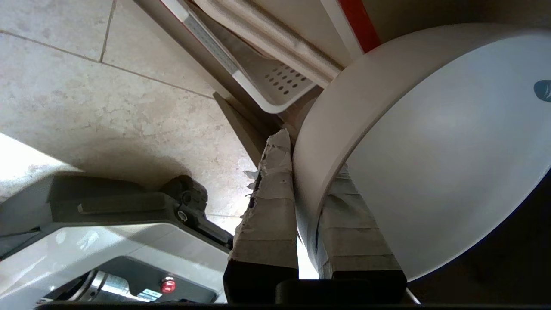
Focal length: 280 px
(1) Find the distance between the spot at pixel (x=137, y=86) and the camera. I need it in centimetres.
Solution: Roughly 56.6 cm.
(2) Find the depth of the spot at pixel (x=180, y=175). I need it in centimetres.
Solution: Roughly 71.3 cm.
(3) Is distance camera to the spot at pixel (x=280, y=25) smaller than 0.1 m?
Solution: No.
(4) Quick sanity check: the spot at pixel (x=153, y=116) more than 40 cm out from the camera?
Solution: Yes.
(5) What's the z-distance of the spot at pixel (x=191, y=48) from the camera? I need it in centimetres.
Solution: Roughly 46.9 cm.
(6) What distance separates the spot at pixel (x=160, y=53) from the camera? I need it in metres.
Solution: Roughly 0.552 m.
